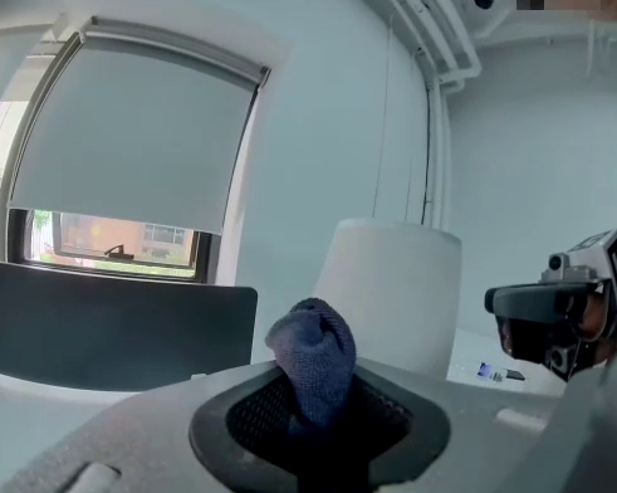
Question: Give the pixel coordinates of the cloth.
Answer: (314, 351)

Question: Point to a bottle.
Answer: no bottle visible

